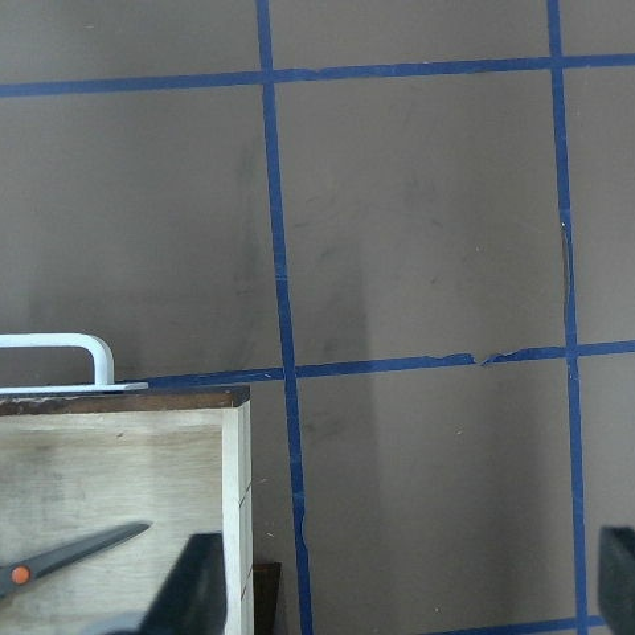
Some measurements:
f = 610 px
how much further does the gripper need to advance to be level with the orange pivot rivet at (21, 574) 8.0 inches.
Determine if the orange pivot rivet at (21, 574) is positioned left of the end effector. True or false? True.
